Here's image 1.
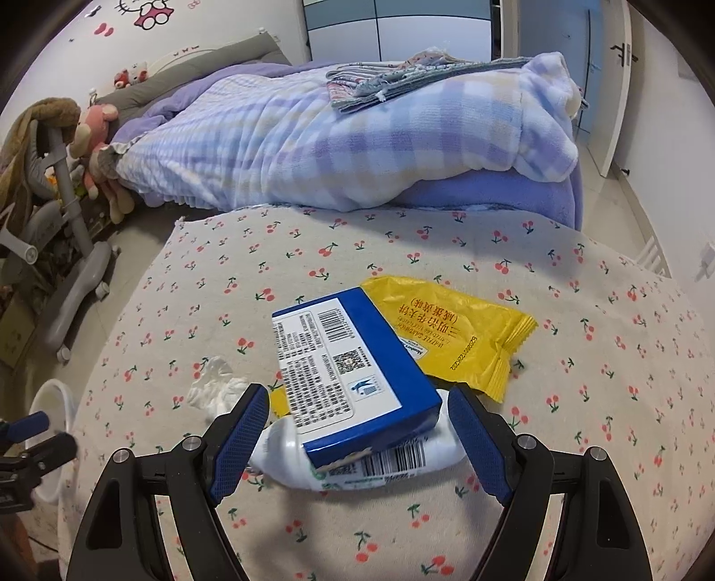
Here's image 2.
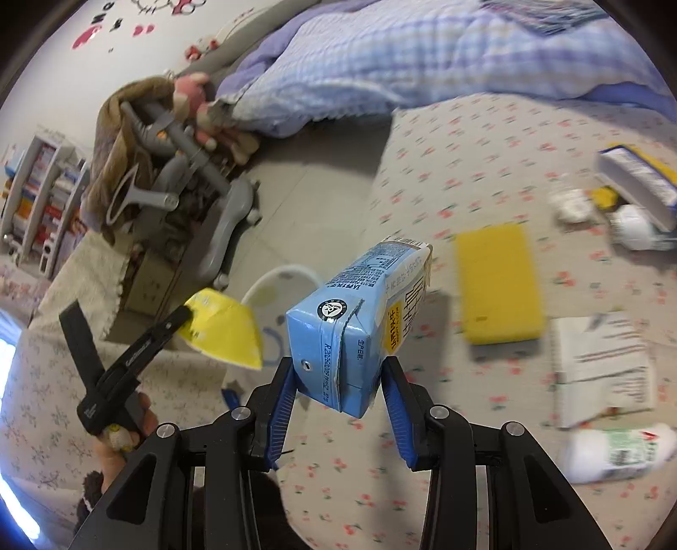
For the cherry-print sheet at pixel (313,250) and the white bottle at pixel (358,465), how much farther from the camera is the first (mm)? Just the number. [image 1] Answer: 129
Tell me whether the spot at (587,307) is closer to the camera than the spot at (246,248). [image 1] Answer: Yes
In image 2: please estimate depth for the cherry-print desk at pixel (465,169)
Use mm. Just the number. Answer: 233
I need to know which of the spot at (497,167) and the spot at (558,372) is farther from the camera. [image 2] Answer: spot at (497,167)
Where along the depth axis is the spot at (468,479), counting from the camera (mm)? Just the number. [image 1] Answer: 123
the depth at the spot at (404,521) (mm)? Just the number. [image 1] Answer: 114
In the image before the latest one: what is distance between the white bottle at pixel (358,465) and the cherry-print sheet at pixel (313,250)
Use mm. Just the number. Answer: 182
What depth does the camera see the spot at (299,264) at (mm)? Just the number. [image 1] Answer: 229
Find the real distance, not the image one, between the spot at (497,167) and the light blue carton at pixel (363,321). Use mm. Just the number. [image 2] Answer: 242
